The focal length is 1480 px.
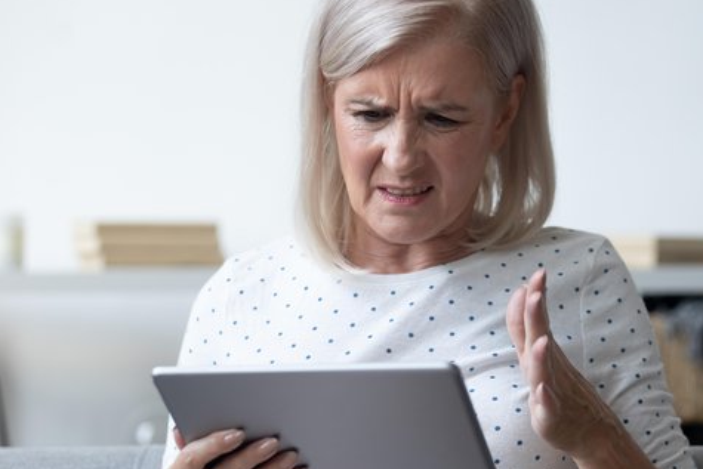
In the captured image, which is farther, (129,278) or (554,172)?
(129,278)

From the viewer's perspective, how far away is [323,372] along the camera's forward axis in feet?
4.05

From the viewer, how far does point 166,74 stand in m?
3.87

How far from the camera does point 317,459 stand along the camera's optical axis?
1338 millimetres

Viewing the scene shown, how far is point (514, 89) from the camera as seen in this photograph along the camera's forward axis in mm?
1660

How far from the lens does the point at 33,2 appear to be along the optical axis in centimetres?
389

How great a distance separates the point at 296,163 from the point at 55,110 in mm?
2264

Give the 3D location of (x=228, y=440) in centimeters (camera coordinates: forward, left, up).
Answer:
(130, 11, -18)

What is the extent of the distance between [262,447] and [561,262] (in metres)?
0.47

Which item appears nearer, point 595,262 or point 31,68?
point 595,262

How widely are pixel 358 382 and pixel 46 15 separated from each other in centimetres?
285

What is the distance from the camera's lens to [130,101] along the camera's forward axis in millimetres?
3874

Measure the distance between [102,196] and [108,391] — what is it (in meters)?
0.51

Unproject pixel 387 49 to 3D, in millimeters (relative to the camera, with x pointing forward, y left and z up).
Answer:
(1548, -37, 193)

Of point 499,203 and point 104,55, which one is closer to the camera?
point 499,203

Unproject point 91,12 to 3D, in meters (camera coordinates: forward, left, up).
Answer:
(3.88, 0.68, 0.58)

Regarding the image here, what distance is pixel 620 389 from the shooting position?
1.53 metres

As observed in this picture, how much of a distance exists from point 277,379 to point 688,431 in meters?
2.36

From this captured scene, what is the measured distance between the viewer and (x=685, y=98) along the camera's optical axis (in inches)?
150

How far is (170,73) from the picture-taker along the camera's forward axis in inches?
152

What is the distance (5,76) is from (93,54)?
0.24m
